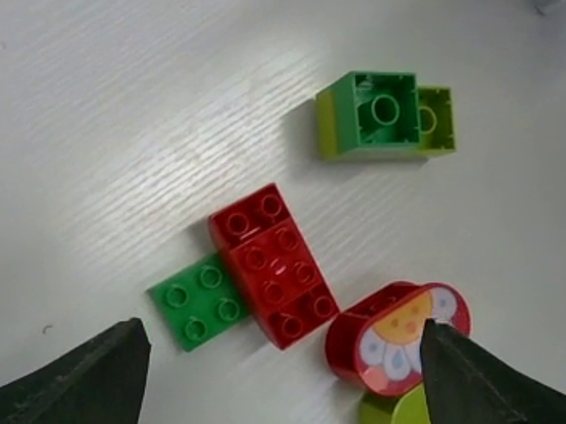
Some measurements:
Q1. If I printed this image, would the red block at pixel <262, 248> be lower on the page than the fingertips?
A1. No.

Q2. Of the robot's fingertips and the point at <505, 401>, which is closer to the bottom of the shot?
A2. The point at <505, 401>.

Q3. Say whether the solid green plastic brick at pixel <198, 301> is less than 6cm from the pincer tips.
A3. No.

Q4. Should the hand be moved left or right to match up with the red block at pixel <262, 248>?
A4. Left.

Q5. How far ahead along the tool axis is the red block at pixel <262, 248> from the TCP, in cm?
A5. Around 8.8cm.

